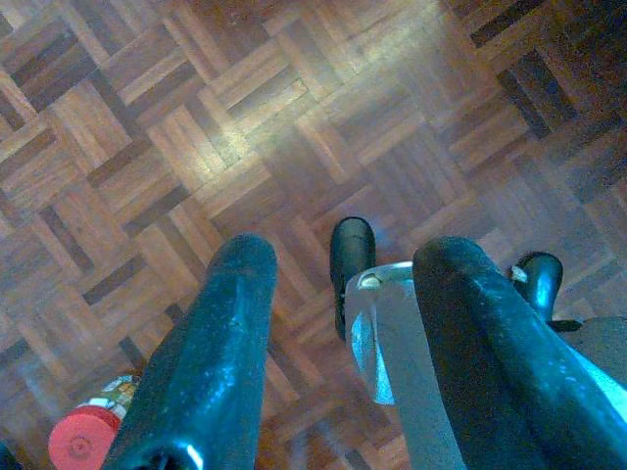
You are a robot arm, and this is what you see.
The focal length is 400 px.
Query: Say the depth of the point at [426, 167].
Result: Close to 64.7 cm.
Query: Say the depth of the point at [471, 132].
Result: Close to 64.3 cm.
Query: Say the depth of the point at [332, 360].
Result: Close to 67.2 cm.
Query: Say the depth of the point at [391, 106].
Result: Close to 64.1 cm.
Query: Say the depth of the point at [580, 170].
Result: Close to 64.2 cm.
Query: Say the depth of the point at [299, 210].
Result: Close to 65.6 cm.
Query: If I'm looking through this camera, how far away is the point at [560, 223]?
Result: It's about 64.6 cm away.
Query: Distance between the point at [332, 360] and the point at [426, 167] please
Result: Looks like 36.1 cm.
